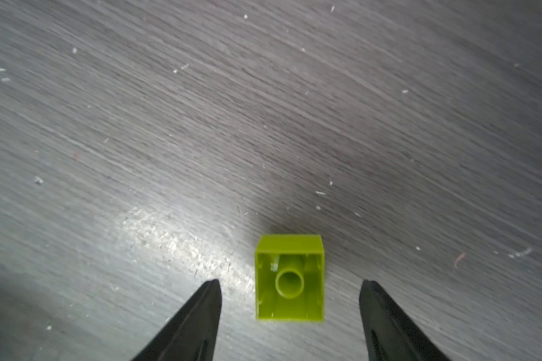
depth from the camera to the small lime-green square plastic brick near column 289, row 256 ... 0.10 m.
